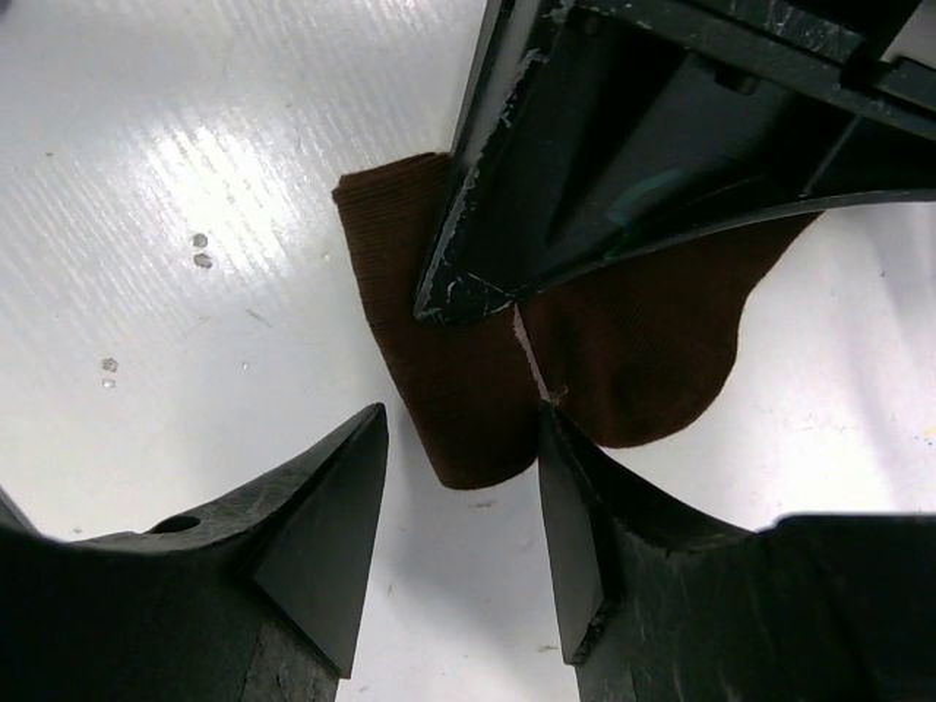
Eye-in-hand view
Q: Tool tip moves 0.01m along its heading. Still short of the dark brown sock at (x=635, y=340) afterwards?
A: Yep.
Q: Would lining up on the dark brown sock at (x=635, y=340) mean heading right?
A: Yep.
